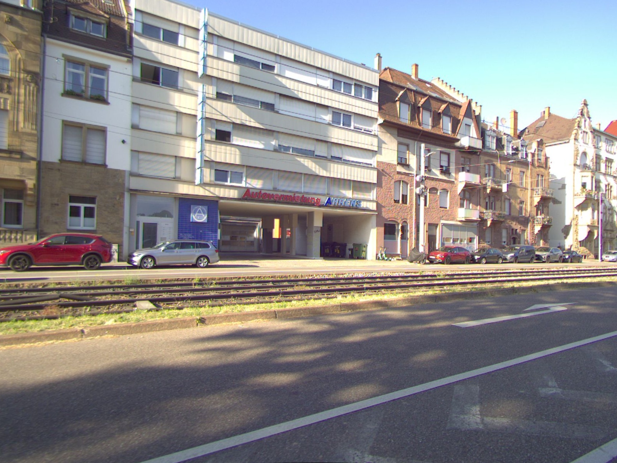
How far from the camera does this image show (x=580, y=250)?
53196 mm

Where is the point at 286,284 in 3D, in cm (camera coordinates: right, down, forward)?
(-75, 174, 1292)

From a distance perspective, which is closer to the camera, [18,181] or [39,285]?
[39,285]

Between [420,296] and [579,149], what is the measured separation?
5870cm

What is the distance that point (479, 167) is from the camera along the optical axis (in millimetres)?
41410

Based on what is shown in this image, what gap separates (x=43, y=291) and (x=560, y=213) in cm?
5996

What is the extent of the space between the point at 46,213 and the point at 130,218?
13.6ft

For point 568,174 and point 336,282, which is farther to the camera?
point 568,174

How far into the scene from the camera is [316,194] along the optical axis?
30.1 metres

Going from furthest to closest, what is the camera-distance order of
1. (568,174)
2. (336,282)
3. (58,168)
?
(568,174)
(58,168)
(336,282)

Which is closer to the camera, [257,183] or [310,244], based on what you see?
[257,183]

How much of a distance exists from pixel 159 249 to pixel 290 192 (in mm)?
11665

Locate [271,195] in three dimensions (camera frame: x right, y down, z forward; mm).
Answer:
(-2729, -2580, 27980)

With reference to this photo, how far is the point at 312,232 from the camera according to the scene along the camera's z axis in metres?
32.1

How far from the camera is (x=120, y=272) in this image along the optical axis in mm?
15282

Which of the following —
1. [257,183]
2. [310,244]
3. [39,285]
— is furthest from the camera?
[310,244]

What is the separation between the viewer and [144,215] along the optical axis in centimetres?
2387

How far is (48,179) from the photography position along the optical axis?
21.1 m

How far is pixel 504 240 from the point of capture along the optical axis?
4417cm

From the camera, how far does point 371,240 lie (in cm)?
3333

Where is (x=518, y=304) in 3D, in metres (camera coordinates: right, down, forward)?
(4.69, 1.56, 8.37)

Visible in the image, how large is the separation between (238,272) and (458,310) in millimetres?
10395

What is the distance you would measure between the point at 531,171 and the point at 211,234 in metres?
40.8
